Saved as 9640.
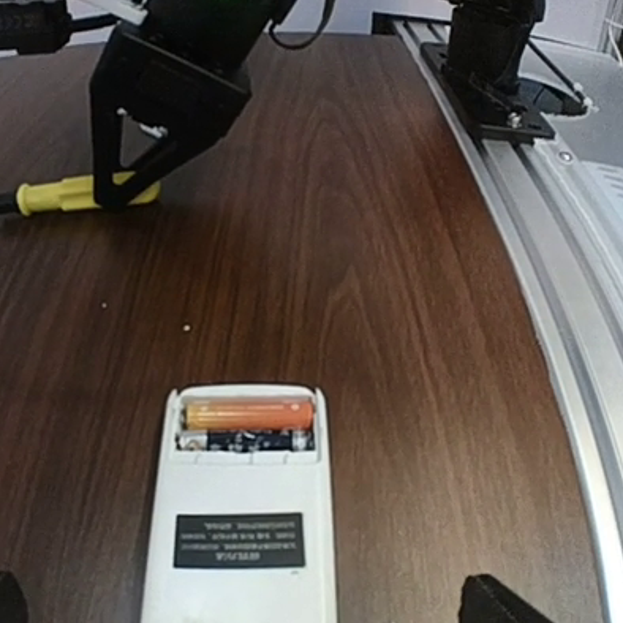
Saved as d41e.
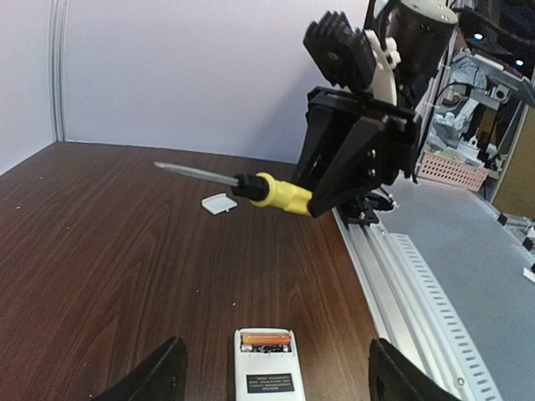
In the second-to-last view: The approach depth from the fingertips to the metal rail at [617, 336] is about 0.126 meters.
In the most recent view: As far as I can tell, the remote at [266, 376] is 0.198 meters from the camera.
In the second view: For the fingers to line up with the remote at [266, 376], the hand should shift 0.009 meters left.
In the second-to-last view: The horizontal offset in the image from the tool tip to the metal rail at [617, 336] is 0.176 meters right.
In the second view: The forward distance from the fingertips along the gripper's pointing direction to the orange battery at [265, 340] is 0.101 meters.
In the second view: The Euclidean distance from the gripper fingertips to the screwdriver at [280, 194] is 0.091 meters.
